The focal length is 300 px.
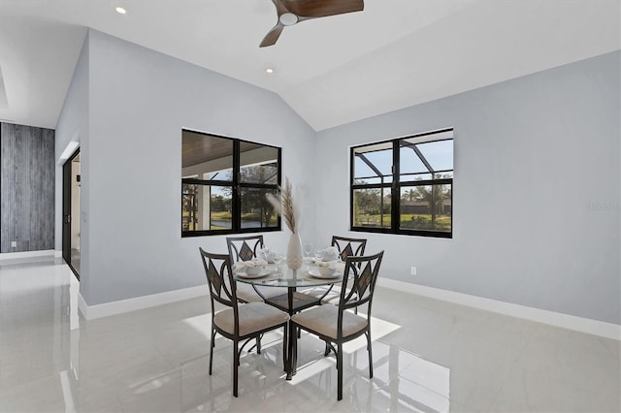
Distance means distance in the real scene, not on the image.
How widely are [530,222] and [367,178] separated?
2.42m

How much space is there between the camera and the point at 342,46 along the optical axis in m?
3.65

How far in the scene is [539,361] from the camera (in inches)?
98.8

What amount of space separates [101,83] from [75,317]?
268cm

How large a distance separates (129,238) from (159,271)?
22.5 inches

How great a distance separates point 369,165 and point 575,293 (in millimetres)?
3158

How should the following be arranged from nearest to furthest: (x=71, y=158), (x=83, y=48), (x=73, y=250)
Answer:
(x=83, y=48)
(x=71, y=158)
(x=73, y=250)

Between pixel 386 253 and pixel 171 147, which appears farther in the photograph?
pixel 386 253

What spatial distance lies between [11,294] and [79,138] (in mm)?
2447

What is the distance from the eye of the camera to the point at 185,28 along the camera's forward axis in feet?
10.9

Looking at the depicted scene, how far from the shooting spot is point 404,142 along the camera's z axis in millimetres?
4668

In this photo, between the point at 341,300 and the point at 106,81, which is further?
the point at 106,81

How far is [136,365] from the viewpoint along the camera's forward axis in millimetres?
2400

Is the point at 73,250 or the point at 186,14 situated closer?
the point at 186,14

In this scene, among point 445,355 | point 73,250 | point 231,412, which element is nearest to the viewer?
point 231,412

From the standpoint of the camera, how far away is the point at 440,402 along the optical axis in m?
1.98

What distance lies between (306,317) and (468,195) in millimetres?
2834

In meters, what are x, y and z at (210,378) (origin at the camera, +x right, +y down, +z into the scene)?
(-0.74, 1.27, 2.22)

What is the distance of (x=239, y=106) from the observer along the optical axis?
4.65 metres

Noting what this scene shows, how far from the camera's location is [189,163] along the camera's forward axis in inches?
168

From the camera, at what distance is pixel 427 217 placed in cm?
442

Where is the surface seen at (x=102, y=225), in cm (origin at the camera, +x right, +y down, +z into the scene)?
(-238, 22, 344)

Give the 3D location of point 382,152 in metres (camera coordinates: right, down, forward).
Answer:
(1.20, -0.90, 5.02)
